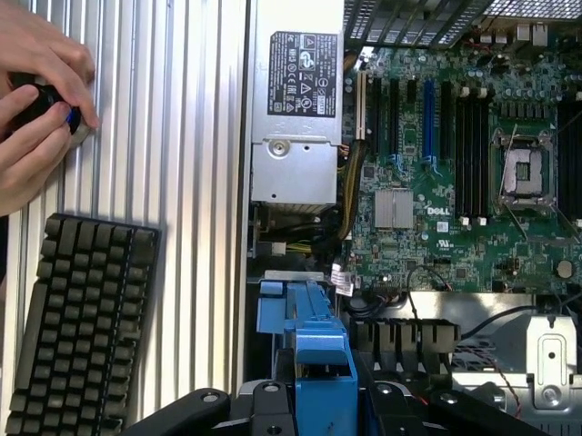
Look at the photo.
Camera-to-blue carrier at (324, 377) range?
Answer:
approx. 127mm
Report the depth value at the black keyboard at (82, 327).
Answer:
approx. 377mm
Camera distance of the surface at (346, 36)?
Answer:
approx. 400mm
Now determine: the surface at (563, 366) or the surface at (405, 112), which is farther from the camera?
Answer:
the surface at (405, 112)
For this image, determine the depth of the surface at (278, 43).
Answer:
approx. 263mm
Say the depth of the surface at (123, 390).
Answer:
approx. 379mm
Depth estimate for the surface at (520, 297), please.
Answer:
approx. 418mm
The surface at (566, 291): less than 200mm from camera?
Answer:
no
